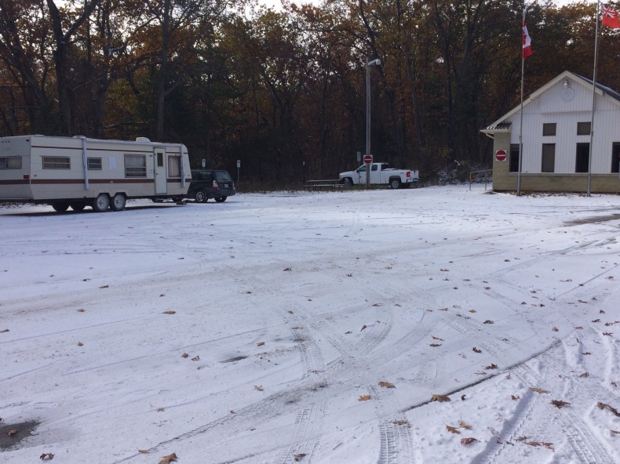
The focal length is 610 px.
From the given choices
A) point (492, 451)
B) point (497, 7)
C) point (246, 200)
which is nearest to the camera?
point (492, 451)

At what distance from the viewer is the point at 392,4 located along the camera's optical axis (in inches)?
1929

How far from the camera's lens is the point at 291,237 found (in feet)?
48.4

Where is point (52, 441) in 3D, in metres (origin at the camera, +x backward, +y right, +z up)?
(-4.20, -1.78, -1.45)

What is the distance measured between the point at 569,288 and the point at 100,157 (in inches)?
797

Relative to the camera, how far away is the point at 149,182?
27.2 metres

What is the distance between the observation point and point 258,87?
57.3 m

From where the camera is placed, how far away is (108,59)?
3820 centimetres

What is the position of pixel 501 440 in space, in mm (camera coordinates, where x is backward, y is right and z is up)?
(-4117, 1305, -1422)

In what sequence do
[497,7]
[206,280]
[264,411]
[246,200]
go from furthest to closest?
1. [497,7]
2. [246,200]
3. [206,280]
4. [264,411]

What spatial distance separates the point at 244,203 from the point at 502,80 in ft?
117

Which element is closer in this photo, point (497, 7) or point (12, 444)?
point (12, 444)

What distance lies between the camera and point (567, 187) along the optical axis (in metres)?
34.3

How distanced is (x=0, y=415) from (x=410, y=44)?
161 ft

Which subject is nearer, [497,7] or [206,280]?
[206,280]

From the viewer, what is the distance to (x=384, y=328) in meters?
6.94

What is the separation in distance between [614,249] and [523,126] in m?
24.5

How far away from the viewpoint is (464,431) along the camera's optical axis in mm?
4274

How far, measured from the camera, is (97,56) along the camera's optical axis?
130 ft

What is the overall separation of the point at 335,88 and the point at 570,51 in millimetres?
20942

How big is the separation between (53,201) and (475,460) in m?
22.6

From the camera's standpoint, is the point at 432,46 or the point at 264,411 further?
the point at 432,46

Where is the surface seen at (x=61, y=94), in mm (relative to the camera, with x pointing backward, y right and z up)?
(-30850, -12623, 7002)
